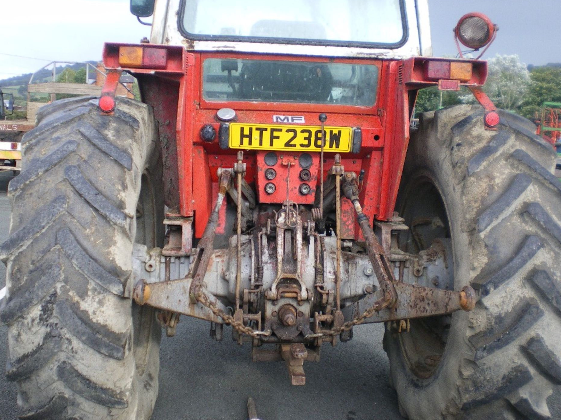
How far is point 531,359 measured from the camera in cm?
233

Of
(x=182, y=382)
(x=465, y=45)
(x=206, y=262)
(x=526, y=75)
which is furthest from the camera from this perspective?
(x=526, y=75)

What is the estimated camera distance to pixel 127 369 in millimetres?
2294

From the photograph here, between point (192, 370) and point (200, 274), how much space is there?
5.51 ft

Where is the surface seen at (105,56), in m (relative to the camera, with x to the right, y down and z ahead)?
(-0.83, -0.73, 2.56)

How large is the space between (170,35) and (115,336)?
1.73 m

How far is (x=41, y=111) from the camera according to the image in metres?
2.97

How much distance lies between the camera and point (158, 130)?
3285 mm

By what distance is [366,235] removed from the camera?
2.72 meters

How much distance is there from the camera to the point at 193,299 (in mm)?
2420

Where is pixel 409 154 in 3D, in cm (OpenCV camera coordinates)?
(81, -35, 341)

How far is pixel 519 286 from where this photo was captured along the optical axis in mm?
2332

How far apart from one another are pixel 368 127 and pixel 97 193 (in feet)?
5.20

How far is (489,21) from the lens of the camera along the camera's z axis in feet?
9.84

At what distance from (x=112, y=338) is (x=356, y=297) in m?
1.34

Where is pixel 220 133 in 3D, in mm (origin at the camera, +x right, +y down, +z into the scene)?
(-333, -424, 2995)

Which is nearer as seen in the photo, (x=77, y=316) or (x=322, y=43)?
(x=77, y=316)

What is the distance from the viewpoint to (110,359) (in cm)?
220

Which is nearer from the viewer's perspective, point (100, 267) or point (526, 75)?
point (100, 267)

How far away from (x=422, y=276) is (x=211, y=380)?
168cm

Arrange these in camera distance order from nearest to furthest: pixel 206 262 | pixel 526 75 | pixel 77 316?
pixel 77 316 < pixel 206 262 < pixel 526 75

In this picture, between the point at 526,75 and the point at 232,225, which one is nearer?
the point at 232,225

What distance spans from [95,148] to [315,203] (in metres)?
1.43
